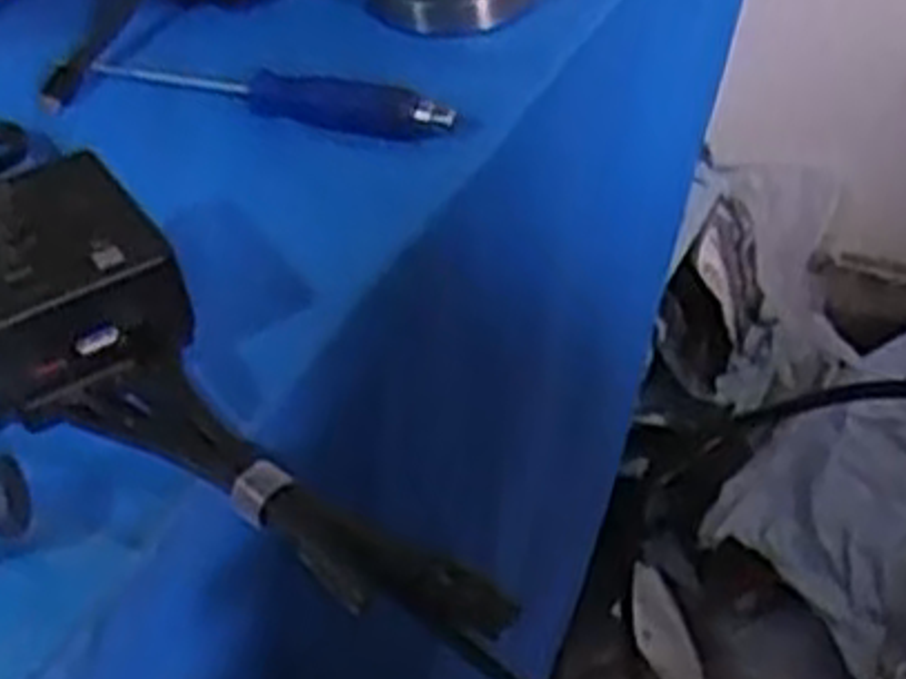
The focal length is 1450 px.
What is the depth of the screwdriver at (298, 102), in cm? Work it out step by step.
Edge pixels: (97, 65), (458, 125)
Real size across the view ≈ 15.6 cm
Size in the image = √((458 - 97)² + (125 - 65)²) = 366 px
Distance = focal length × real size / size in the image = 1450 × 15.6 / 366 = 61.8 cm
